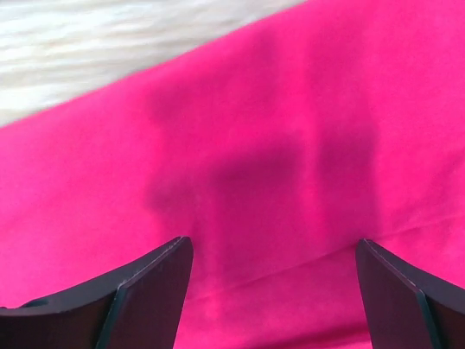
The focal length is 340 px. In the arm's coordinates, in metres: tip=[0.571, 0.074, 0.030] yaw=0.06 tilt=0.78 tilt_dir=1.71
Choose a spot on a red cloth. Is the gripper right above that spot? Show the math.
Red cloth: pixel (340, 121)
Going straight down, the gripper lands at: (272, 245)
Gap right in the image ≈ 0.028 m
Gap up in the image ≈ 0.054 m
Image right, in the arm's axes = (cos(yaw), sin(yaw)) = (cos(0.06), sin(0.06)) = (0.998, 0.060)
Image up, in the arm's axes = (-sin(yaw), cos(yaw)) = (-0.060, 0.998)
Move = gap right × image right + gap up × image up = 0.028 × (0.998, 0.060) + 0.054 × (-0.060, 0.998) = (0.025, 0.056) m
Target = tip + move = (0.571, 0.074) + (0.025, 0.056) = (0.596, 0.130) m
Distance to move = √(0.025² + 0.056²) = 0.061 m
Lined up (within 0.02 m)? 0.061 ≥ 0.02, so no
